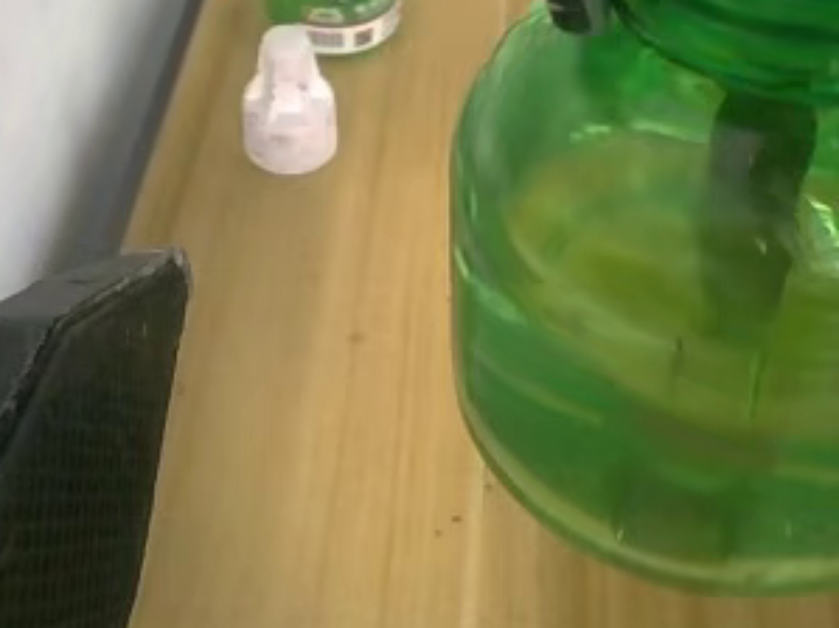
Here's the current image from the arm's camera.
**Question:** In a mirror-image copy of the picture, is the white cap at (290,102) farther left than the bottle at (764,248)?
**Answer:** No.

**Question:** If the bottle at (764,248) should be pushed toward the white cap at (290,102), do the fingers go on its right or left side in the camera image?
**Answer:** Right.

